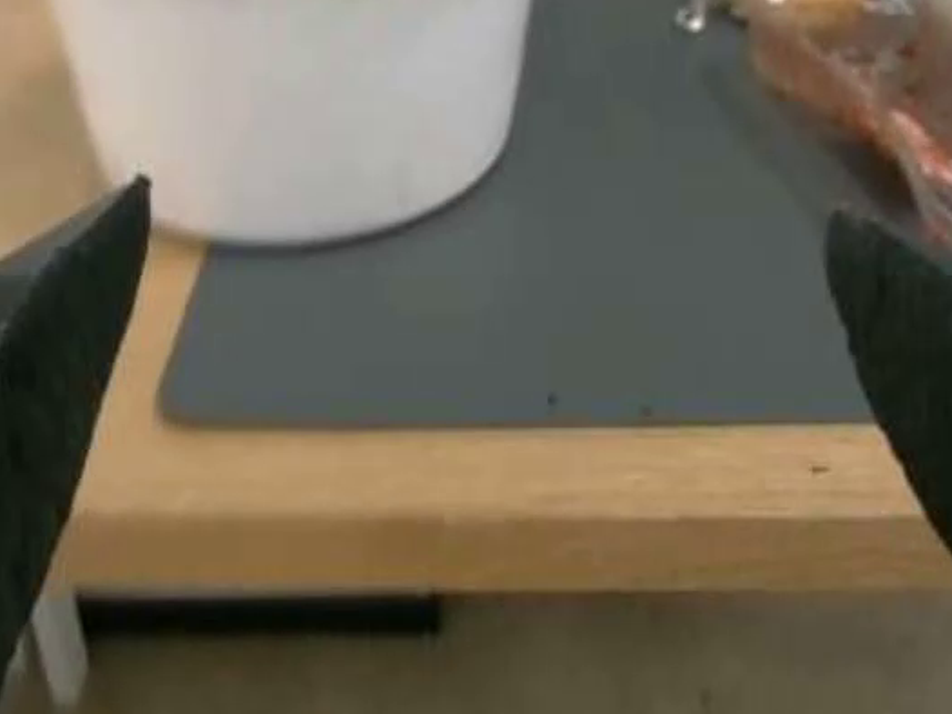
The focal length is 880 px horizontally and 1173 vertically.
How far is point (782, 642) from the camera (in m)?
1.185
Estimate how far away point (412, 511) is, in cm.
25.9
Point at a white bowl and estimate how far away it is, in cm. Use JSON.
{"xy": [292, 17], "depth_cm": 30.3}
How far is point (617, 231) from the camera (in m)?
0.349
